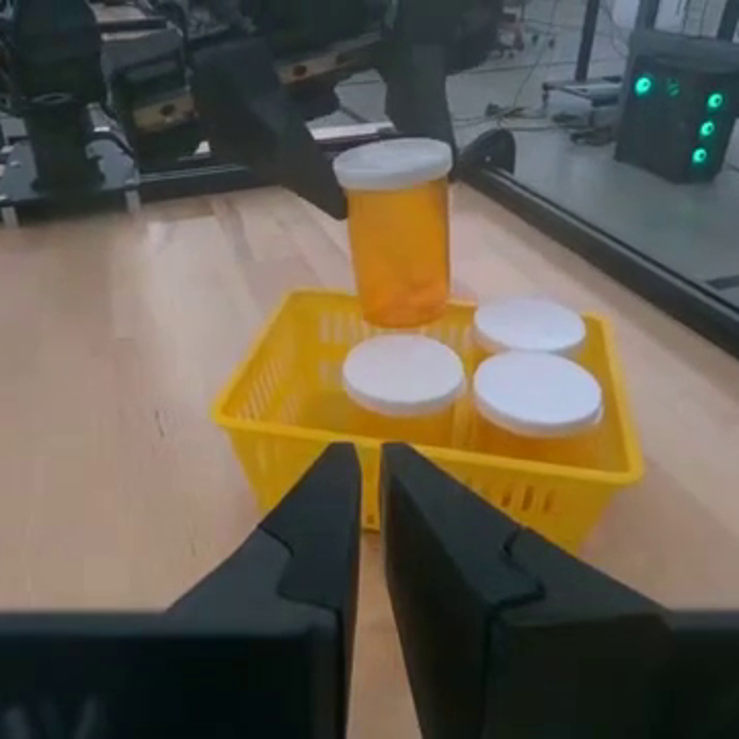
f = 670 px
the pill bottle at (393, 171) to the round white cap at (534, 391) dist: 9.4 cm
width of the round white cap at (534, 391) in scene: 4.4 cm
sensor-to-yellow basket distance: 23.0 cm
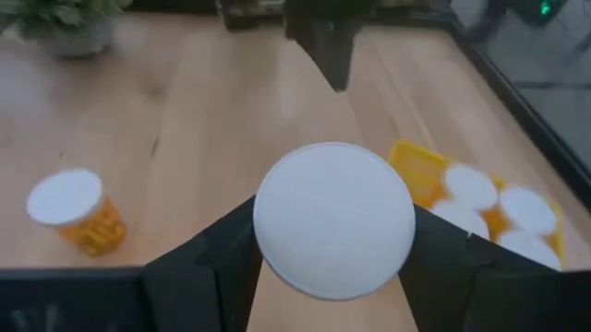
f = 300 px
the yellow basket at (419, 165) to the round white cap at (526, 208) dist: 9.1 cm
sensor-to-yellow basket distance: 29.2 cm
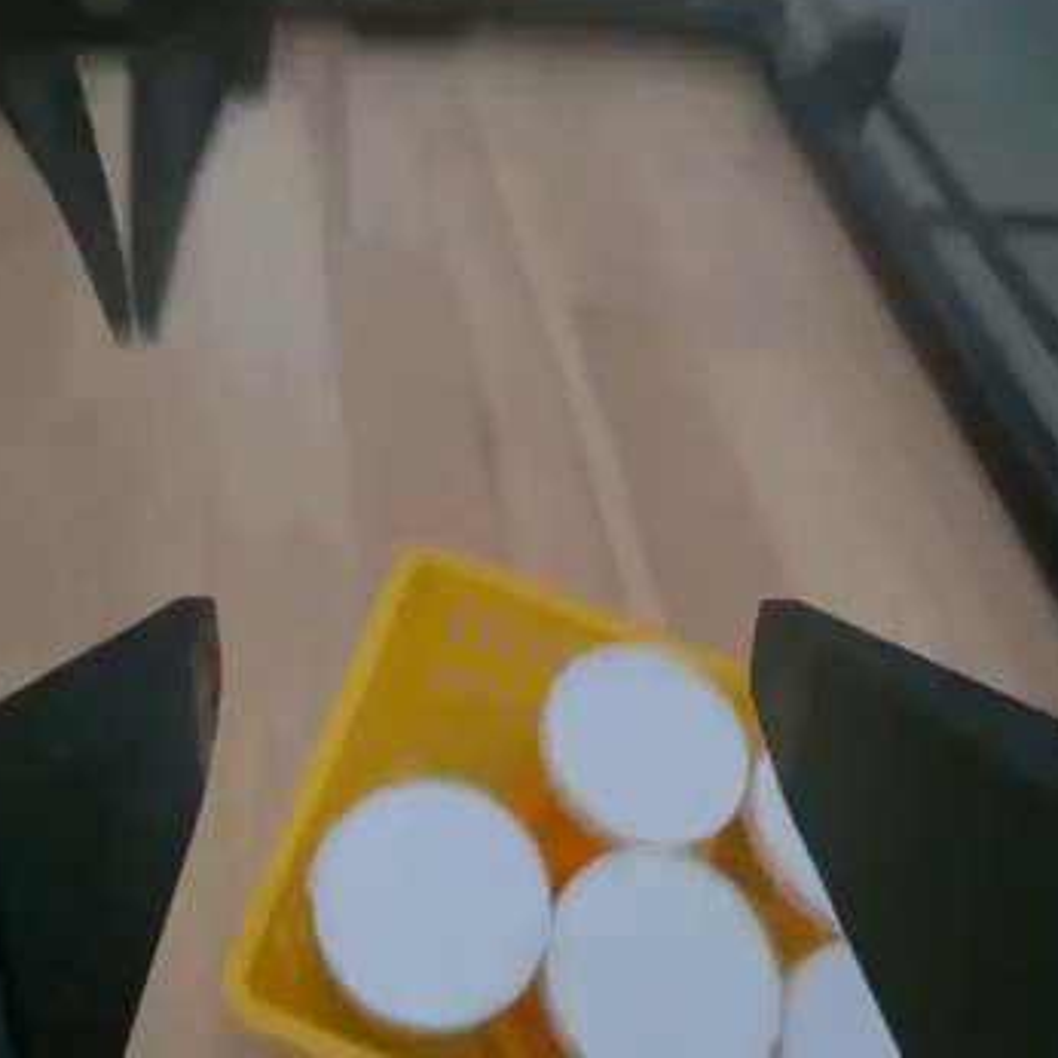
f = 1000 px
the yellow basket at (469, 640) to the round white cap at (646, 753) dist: 5.8 cm
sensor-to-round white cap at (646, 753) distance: 21.0 cm
